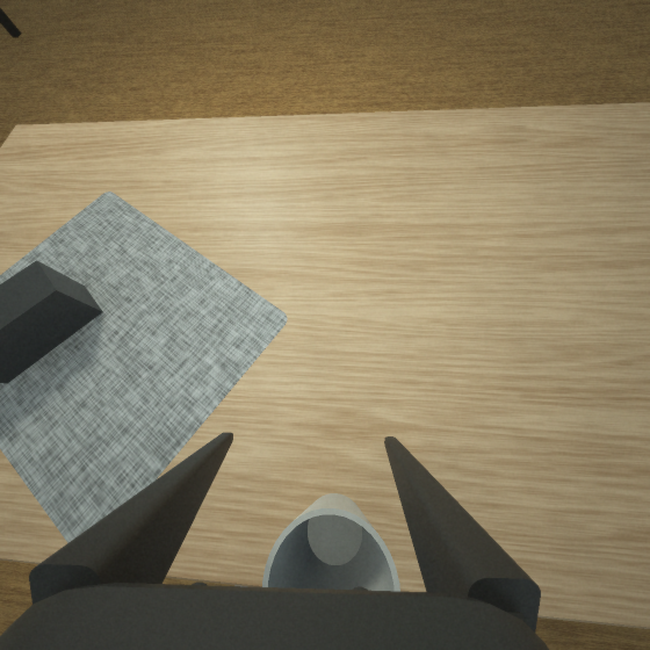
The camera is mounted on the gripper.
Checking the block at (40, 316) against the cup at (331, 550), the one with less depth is the cup.
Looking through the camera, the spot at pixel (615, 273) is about 272 millimeters away.
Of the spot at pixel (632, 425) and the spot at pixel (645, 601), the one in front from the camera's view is the spot at pixel (645, 601).
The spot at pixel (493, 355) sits 250 millimeters from the camera.
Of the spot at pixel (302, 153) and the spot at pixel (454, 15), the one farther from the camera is the spot at pixel (454, 15).
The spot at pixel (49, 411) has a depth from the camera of 258 millimeters.
